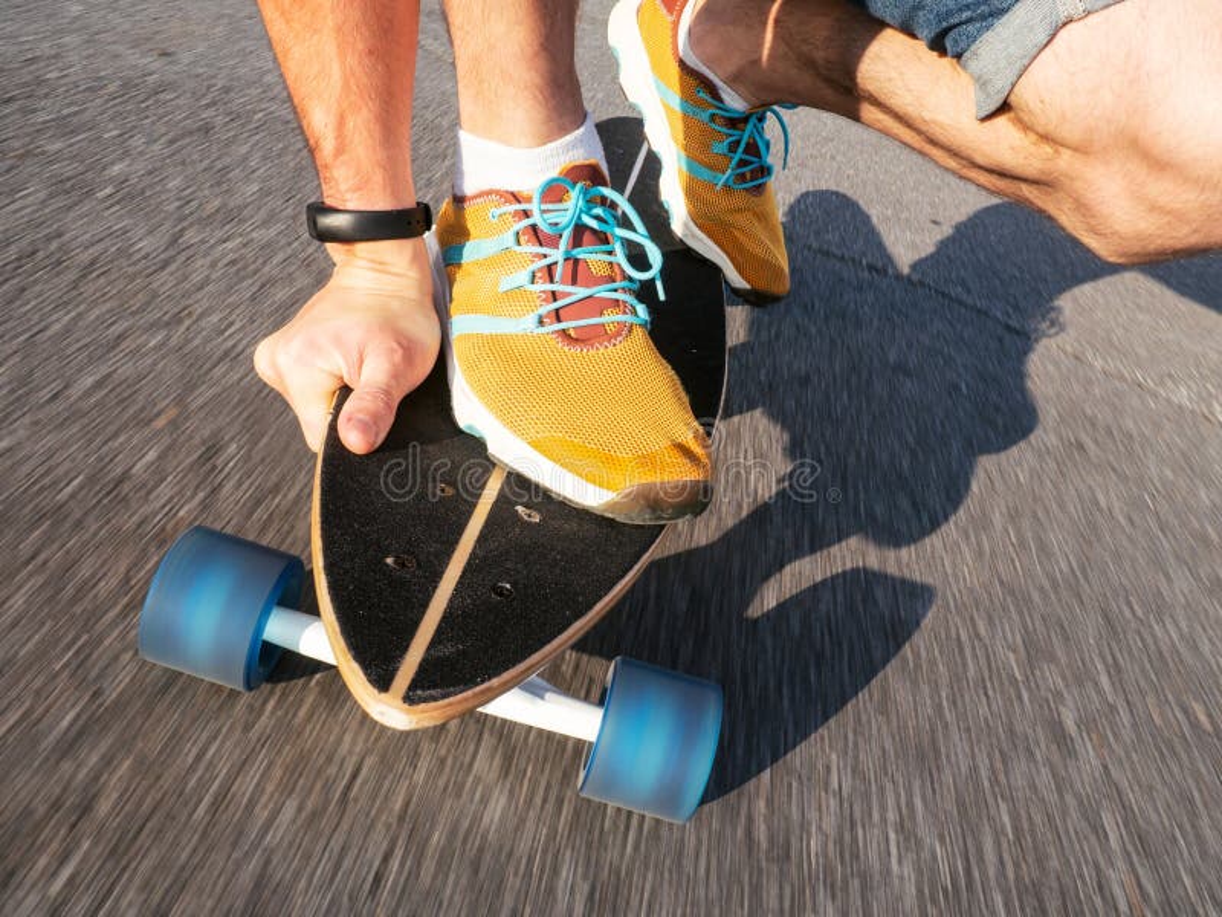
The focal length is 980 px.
From where the camera sits, does pixel (947, 601) lie nearer than the shoe sole at (541, 466)?
A) Yes
B) No
Answer: B) No
Distance from camera to the longboard at (481, 535): does it exceed 70 cm?
A) No
B) Yes
Answer: A) No
I need to know which of pixel (150, 379) and the yellow sneaker at (568, 349) is farther from the camera.
A) the yellow sneaker at (568, 349)
B) pixel (150, 379)
Answer: B) pixel (150, 379)
From where this photo was taken, how far away is the white sock at (521, 161)?
A) 56.2 cm
B) 25.4 cm
C) 37.8 cm
Answer: A) 56.2 cm
When you look at this picture and think about how far things are from the camera, which would you say is nearer, pixel (989, 447) or the blue shoelace at (564, 226)?
A) the blue shoelace at (564, 226)
B) pixel (989, 447)
Answer: A) the blue shoelace at (564, 226)
distance from camera to pixel (355, 494)?
A) 106.3 cm
B) 22.8 cm
C) 229.6 cm
D) 49.2 cm
Answer: D) 49.2 cm
how far apart pixel (355, 494) and the shoe sole at (541, 466)
A) 9.5 cm
B) 3.4 cm
C) 15.7 cm
D) 5.7 cm
Answer: A) 9.5 cm
Give the 3D distance separating the longboard at (481, 535) and the blue shoelace at (564, 226).
A) 46.0 cm
B) 11.5 cm
C) 18.2 cm
D) 29.0 cm
Answer: C) 18.2 cm
